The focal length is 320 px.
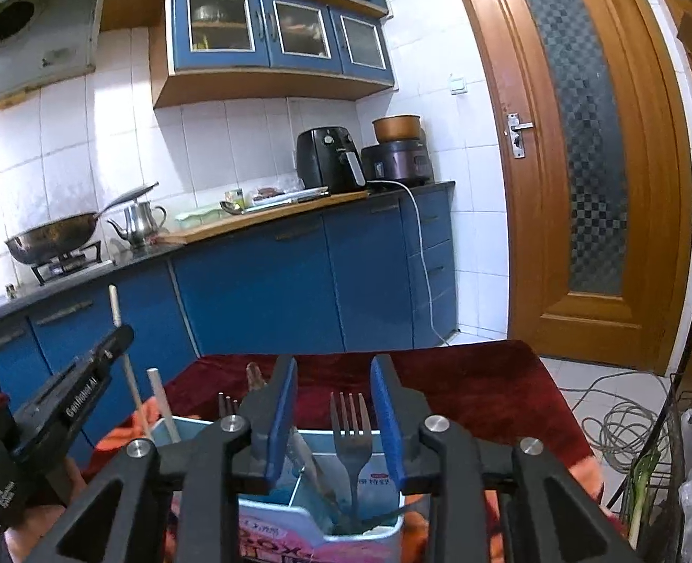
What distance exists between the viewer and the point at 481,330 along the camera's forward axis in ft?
5.100

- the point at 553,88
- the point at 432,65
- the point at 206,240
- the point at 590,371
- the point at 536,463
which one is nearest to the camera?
the point at 536,463

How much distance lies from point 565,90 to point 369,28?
0.977 meters

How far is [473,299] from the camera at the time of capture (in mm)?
1534

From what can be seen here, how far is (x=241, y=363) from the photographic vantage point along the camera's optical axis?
0.498 meters

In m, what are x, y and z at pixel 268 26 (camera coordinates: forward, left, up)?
(0.901, 0.280, 0.958)

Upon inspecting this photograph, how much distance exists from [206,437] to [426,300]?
137.6cm

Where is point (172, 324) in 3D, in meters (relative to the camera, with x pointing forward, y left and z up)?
(0.681, 0.411, -0.104)

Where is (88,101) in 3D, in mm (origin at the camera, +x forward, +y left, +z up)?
(763, 951, 678)

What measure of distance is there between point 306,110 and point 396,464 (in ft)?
5.349

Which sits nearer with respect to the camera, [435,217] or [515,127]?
[515,127]

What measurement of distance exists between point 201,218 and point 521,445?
1.157 meters

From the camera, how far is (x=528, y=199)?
3.582 feet

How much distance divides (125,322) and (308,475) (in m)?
0.632

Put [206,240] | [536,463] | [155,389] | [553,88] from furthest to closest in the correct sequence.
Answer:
1. [553,88]
2. [206,240]
3. [155,389]
4. [536,463]

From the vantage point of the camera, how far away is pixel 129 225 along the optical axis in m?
0.916

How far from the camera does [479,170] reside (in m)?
1.291

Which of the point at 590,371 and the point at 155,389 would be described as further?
the point at 590,371

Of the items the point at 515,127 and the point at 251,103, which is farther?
the point at 251,103

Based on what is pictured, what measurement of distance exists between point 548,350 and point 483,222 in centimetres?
65.9

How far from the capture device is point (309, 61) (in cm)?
104.4

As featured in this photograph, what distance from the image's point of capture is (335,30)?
1.100m

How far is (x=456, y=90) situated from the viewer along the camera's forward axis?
120.8 cm
